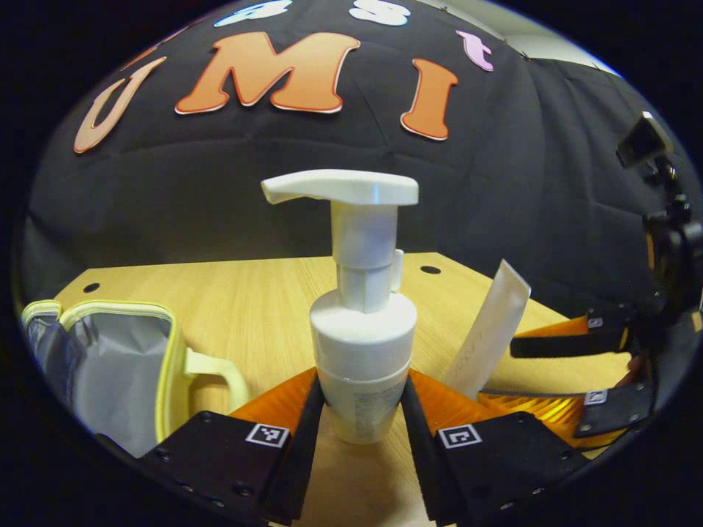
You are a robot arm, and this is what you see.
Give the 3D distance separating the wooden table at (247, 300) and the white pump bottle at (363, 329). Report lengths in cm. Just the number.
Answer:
31.5
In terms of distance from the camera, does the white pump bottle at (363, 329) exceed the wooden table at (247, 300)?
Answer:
nope
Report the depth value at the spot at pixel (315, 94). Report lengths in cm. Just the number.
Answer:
36.6
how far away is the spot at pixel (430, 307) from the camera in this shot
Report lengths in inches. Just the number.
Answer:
13.6
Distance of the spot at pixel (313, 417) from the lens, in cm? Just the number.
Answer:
8.5
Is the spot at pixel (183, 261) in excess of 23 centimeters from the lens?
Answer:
yep
